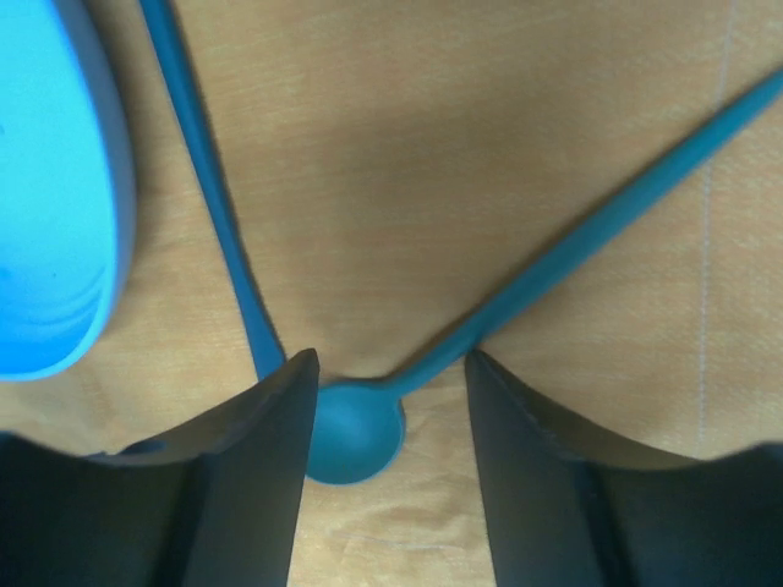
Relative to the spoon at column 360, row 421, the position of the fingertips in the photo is higher.
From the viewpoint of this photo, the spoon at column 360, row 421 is 17 centimeters away.
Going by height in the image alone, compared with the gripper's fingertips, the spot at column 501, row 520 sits lower.
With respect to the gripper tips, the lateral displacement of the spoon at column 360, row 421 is 1 centimeter to the left.
